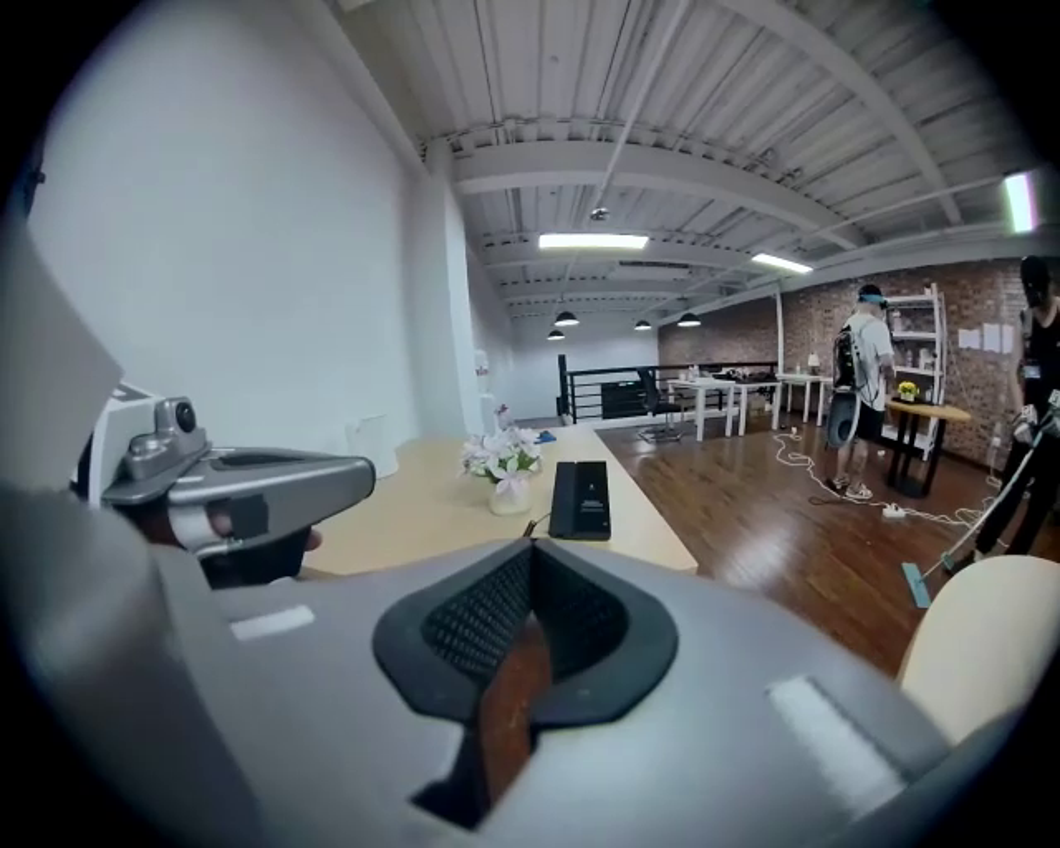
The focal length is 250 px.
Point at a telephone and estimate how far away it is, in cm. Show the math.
Pixel: (583, 499)
Opposite edges: (552, 501), (608, 501)
Apparent size = 608 - 552 = 56 px
Real size ~ 11.4 cm
Depth = focal length * real size / apparent size = 250 * 11.4 / 56 = 50.9 cm
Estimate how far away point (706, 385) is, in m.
2.733
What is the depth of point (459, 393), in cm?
156.9
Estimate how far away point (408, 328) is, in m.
1.404
